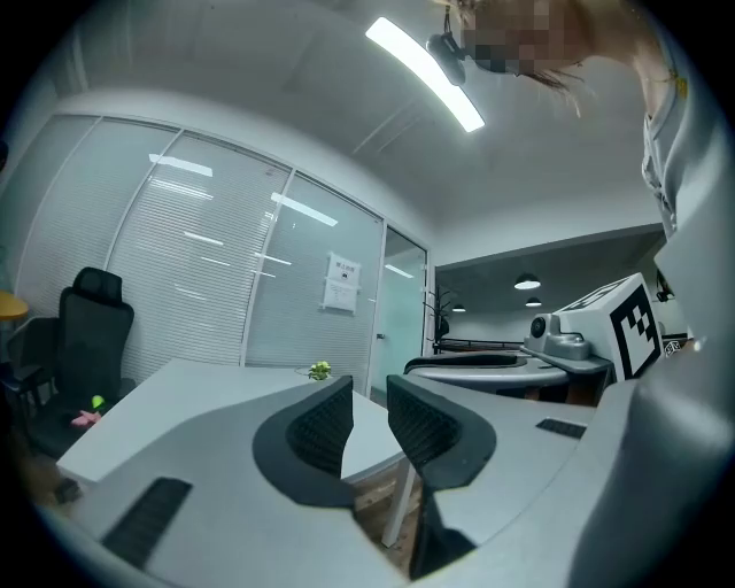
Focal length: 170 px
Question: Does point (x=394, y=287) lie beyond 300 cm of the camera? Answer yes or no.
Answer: No

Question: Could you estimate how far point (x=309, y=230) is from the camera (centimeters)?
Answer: 132.7

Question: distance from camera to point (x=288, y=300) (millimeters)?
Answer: 1188

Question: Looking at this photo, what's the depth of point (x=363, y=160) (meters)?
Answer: 1.774

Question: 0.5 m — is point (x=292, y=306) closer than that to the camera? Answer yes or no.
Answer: No

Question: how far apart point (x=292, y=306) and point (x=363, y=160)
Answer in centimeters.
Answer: 185.0

